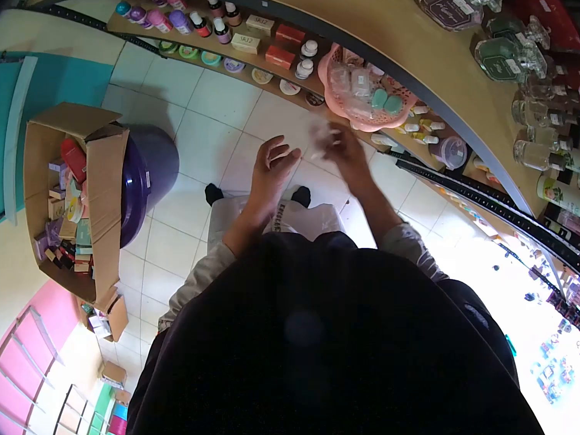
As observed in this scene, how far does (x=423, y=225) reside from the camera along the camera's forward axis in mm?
1250

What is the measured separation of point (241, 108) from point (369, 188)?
796 millimetres

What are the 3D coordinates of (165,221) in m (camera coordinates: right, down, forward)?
(-0.648, 0.018, 1.107)

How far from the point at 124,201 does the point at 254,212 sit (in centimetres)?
56.6

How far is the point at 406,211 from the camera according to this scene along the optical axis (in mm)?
1220

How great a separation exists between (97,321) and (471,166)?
2.264 metres

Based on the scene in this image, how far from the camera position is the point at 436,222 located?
1234 millimetres

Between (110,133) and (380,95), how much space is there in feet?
2.331

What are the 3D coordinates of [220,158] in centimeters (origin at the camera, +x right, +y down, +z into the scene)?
(-32.2, -27.6, 104.6)

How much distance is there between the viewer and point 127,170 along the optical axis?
0.594 m

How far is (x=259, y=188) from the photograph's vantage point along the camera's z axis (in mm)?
358

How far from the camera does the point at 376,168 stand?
1.122 meters

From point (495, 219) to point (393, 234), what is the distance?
0.959 m

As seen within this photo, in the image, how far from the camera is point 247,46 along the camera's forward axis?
1.409 feet

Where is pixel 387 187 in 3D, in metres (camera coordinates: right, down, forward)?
(0.510, -0.160, 1.159)

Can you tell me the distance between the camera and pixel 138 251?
3.986 ft

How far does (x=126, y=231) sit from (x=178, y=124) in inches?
22.01

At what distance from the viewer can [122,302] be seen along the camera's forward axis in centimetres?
129.3
